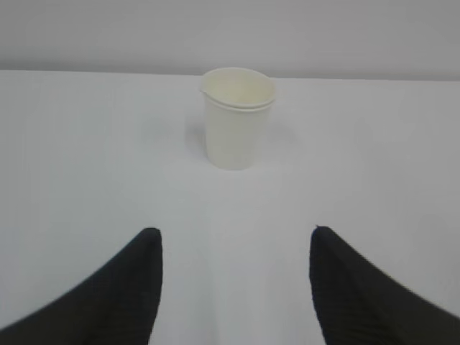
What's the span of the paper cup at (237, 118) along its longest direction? About 10.3 centimetres, I think.
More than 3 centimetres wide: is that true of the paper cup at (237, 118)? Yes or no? yes
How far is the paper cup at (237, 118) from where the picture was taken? 31.7 centimetres, roughly.
